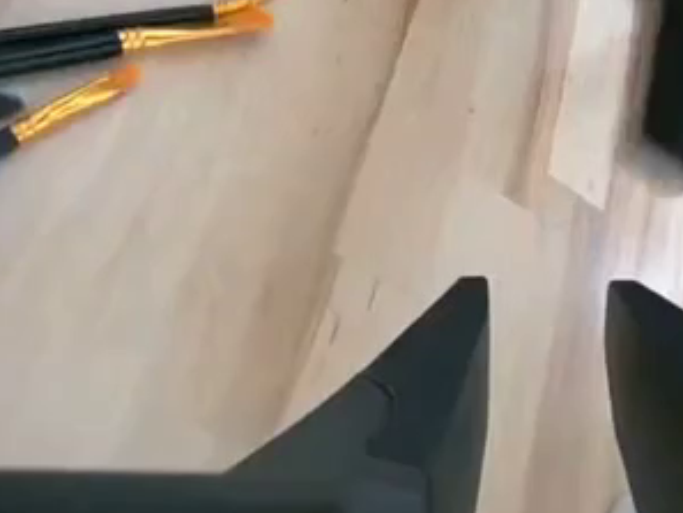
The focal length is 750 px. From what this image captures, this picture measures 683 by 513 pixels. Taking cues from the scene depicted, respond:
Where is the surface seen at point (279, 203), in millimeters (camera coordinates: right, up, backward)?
(-21, 19, -273)

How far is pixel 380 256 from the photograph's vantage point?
289 mm

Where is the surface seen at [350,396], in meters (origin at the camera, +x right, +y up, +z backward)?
(0.001, -0.013, -0.071)

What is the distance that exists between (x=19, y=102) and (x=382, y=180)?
4.96 inches

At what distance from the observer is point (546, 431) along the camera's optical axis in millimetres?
309

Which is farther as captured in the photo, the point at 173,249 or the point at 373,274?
the point at 373,274

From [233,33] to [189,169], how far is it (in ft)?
0.175

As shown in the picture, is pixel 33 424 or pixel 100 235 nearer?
pixel 33 424

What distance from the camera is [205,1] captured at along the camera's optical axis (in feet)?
0.913

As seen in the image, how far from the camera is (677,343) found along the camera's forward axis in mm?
78

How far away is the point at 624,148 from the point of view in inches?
15.24

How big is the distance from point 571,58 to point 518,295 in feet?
0.475

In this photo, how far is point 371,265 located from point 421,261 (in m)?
0.024

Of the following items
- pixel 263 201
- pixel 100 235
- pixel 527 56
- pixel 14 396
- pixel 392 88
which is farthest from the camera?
pixel 527 56

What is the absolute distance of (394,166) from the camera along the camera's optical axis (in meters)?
0.303

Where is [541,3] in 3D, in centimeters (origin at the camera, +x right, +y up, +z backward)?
(10.6, 13.5, -38.0)

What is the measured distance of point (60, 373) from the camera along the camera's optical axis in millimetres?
226

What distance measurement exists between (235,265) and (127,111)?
2.35 inches

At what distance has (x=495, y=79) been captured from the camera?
346 mm

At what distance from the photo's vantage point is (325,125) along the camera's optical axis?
11.45 inches

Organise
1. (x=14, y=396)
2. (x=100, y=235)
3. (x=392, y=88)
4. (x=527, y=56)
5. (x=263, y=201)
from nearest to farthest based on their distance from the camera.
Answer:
(x=14, y=396) < (x=100, y=235) < (x=263, y=201) < (x=392, y=88) < (x=527, y=56)

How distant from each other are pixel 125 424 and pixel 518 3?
0.890 ft

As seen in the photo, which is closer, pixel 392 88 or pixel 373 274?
pixel 373 274
